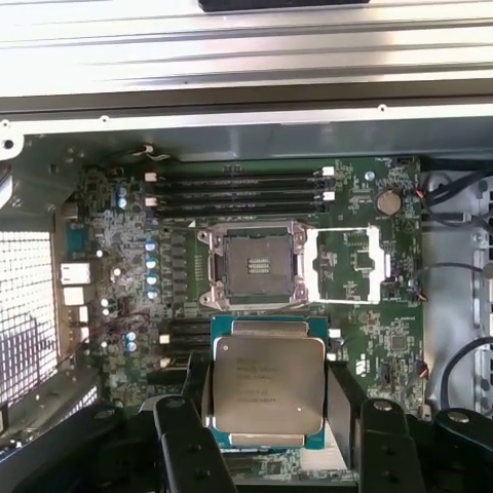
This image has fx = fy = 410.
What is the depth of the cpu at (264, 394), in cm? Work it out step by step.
True size ≈ 5.1 cm
Endpoints: (263, 448), (267, 318)
Size in the image = √((267 − 263)² + (448 − 318)²) = 130 px
Depth = focal length × true size ÷ size in the image = 410 × 5.1 ÷ 130 = 16.1 cm
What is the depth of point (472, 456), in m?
0.10
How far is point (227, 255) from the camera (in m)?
0.35
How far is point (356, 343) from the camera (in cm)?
35.8
